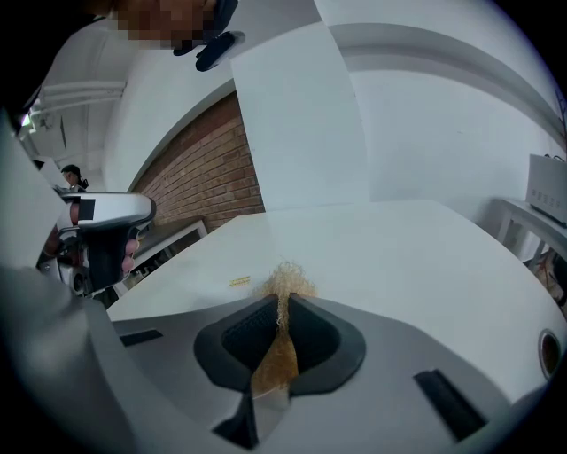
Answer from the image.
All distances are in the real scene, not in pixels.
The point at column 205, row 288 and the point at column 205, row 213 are 0.929 m apart.
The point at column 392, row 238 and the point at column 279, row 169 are 0.399 m apart.
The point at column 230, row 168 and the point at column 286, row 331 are 0.827 m apart.
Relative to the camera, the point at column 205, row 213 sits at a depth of 0.960 m.
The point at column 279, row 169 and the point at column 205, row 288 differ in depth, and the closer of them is the point at column 205, row 288.
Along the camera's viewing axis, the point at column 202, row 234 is 0.987 m out.
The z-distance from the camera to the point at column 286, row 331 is 0.098 m.
